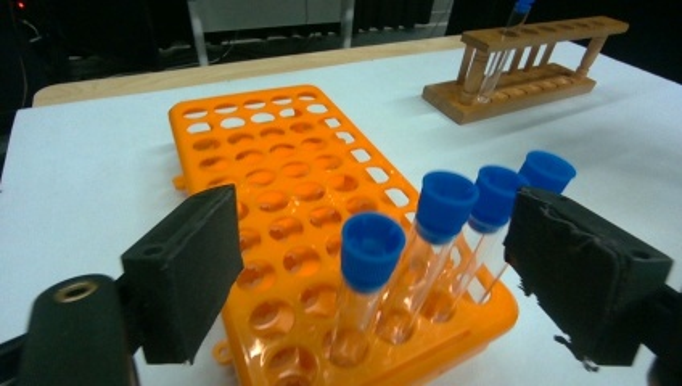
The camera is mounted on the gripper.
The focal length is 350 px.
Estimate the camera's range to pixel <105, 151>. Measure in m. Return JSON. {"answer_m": 0.293}
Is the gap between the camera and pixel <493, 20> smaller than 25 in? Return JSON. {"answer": false}
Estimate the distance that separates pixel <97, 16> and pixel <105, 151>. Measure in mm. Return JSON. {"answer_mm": 1608}
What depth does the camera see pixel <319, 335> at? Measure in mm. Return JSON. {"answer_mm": 140}
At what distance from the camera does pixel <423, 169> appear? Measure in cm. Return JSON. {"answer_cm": 31.0}
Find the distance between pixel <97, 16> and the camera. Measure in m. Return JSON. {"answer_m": 1.468}
